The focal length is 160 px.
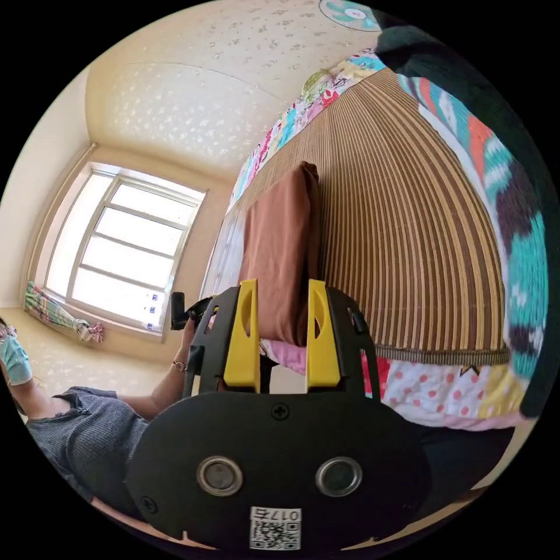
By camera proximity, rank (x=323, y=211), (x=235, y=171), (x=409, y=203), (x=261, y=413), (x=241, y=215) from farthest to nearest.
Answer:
(x=235, y=171) > (x=241, y=215) > (x=323, y=211) > (x=409, y=203) > (x=261, y=413)

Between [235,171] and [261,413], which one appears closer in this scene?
[261,413]

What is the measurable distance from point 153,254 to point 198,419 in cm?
210.2

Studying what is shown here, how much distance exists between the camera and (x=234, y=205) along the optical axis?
1.147m

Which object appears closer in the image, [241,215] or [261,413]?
[261,413]

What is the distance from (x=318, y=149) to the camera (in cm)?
35.3

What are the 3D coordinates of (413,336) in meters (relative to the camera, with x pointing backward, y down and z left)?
(-0.125, 0.050, -0.131)

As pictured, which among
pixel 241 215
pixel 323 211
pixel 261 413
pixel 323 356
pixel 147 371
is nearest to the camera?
pixel 261 413

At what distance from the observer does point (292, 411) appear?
0.146 feet

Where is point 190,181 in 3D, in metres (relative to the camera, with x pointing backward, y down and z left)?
(-1.584, -1.281, 1.106)

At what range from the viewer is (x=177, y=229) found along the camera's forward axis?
167.8cm

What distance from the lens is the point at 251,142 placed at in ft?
3.926

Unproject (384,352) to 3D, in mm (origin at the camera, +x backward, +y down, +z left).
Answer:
(-154, 73, -117)

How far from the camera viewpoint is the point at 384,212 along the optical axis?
0.585 feet

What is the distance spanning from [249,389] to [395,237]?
208mm

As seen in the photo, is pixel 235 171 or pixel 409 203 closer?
pixel 409 203

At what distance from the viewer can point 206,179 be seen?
1667mm

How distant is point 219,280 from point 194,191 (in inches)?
59.98

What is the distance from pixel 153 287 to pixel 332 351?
6.700ft

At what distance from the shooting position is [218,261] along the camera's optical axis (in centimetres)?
104.7

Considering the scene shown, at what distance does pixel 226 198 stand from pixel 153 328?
5.748ft

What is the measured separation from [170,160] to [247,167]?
116.2 cm

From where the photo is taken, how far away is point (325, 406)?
4.5cm
